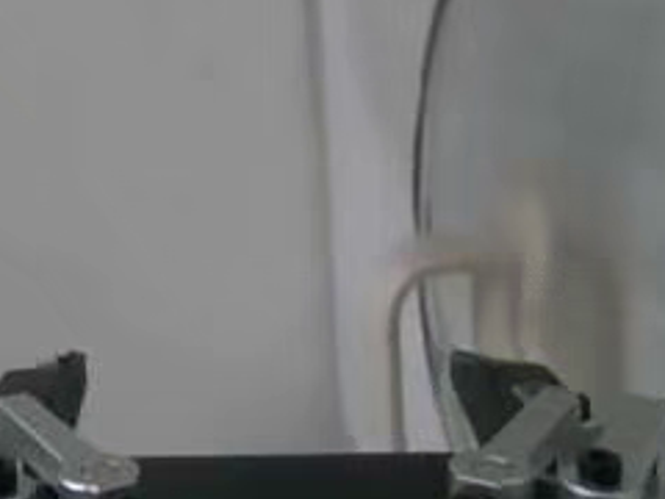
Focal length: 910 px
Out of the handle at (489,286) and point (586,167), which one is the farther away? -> Looks like the handle at (489,286).
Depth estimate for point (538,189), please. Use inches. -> It's roughly 11.6in from the lens.
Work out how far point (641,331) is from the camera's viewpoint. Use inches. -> I'd say 9.9in.
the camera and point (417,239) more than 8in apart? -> yes
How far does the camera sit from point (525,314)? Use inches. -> About 12.6in from the camera.
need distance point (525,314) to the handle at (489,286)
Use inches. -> approx 1.2in
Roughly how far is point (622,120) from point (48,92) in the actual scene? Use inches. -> Somewhere around 14.4in.
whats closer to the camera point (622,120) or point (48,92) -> Going with point (622,120).
